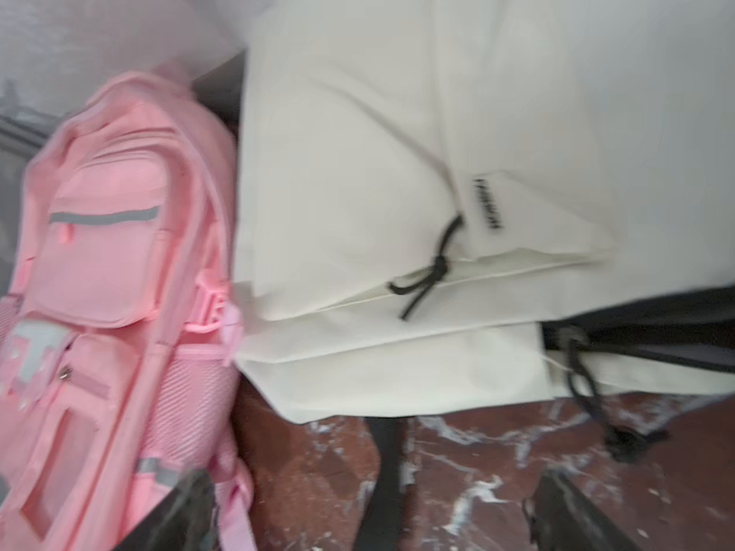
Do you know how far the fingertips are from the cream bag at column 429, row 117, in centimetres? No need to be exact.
21 cm.
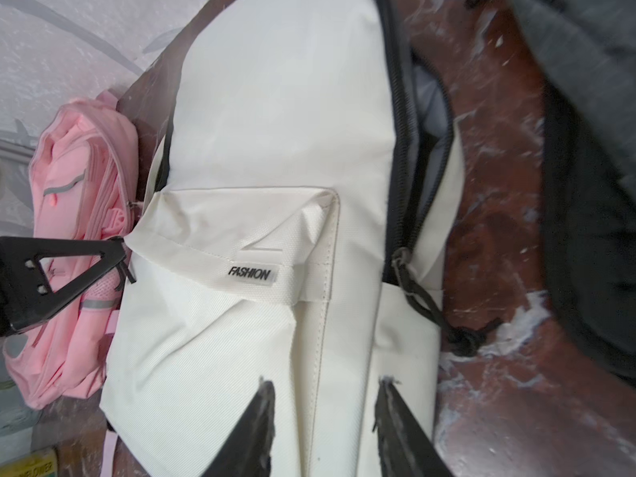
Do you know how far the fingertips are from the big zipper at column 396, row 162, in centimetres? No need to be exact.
12 cm.
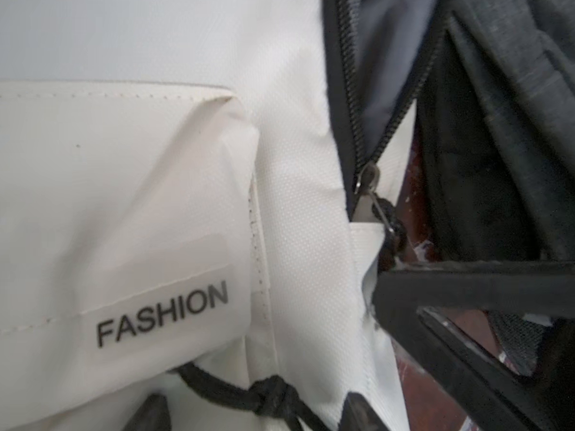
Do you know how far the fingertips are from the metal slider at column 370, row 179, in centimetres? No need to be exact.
8 cm.
